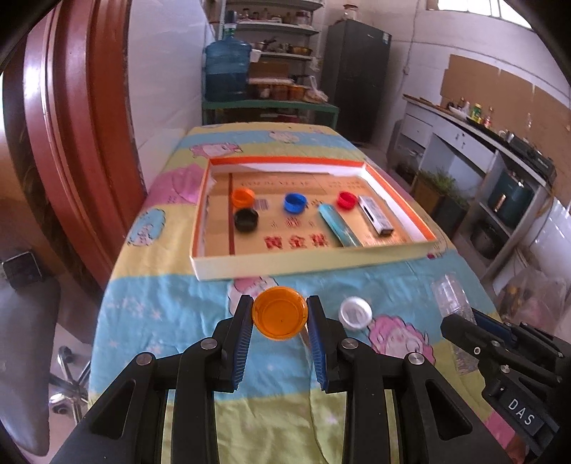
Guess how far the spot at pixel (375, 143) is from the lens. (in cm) Looks like 228.4 cm.
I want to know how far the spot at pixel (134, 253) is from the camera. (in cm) Estimated at 22.0 cm.
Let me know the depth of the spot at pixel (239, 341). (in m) The camera is 0.083 m from the spot at pixel (239, 341).
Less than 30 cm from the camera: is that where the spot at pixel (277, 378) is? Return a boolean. true
